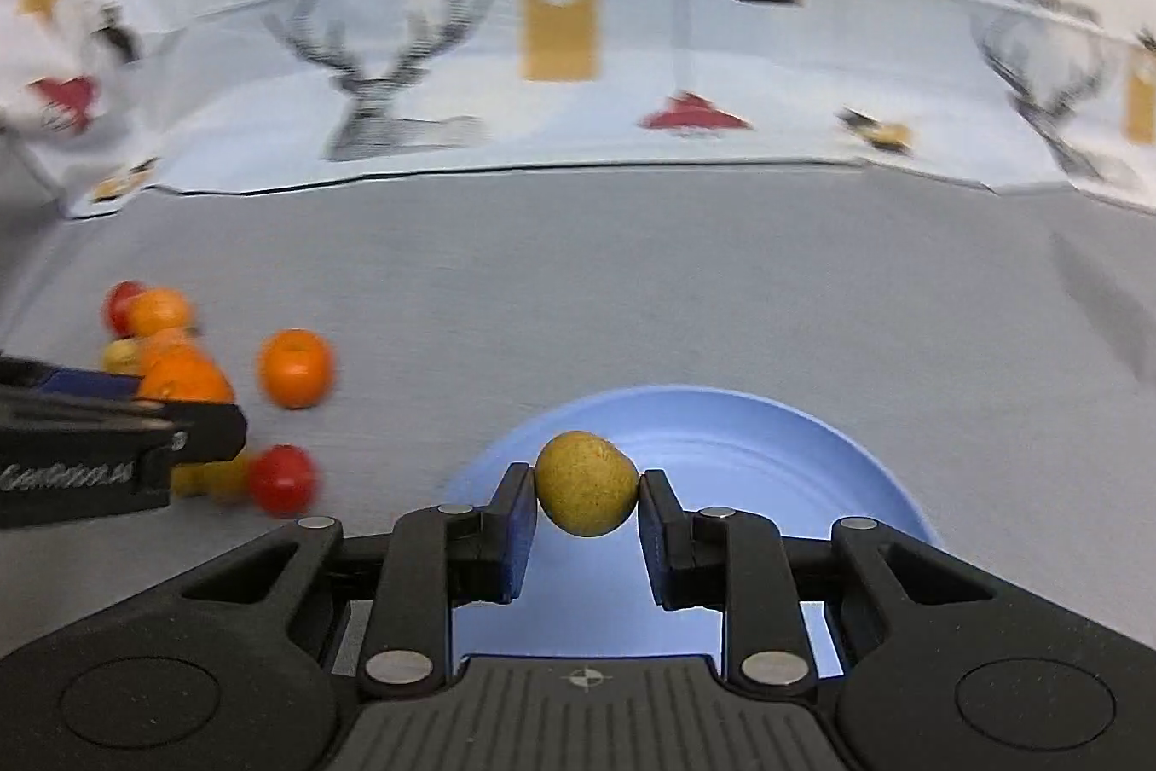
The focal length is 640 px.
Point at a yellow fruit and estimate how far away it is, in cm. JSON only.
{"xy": [586, 478], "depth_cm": 13.4}
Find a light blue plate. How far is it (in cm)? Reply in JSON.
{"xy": [743, 452], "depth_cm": 25.9}
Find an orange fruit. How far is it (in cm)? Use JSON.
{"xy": [297, 359], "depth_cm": 28.2}
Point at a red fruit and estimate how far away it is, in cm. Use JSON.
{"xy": [284, 478], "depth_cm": 24.0}
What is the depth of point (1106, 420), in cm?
26.9
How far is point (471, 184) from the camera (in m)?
0.405
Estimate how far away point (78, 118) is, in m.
0.380
